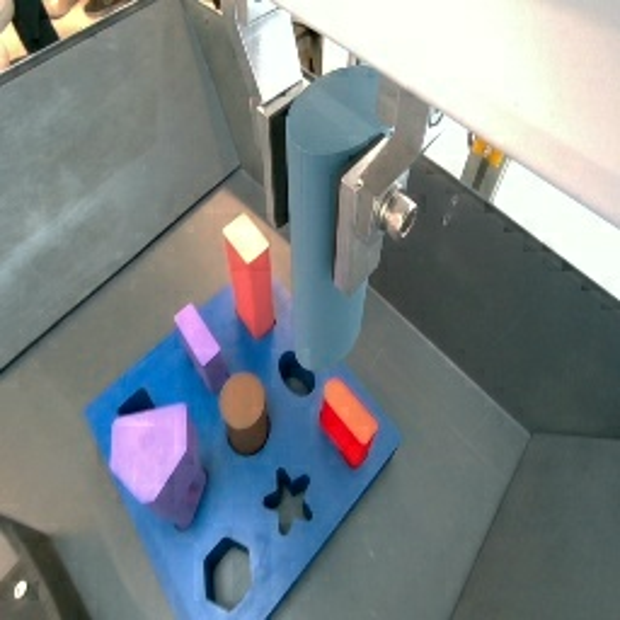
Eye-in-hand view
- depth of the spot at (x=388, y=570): 0.369 meters
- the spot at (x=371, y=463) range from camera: 0.363 meters
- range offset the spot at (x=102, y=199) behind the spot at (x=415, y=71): 0.423 meters
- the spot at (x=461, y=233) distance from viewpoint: 0.400 meters
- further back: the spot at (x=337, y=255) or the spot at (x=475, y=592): the spot at (x=475, y=592)
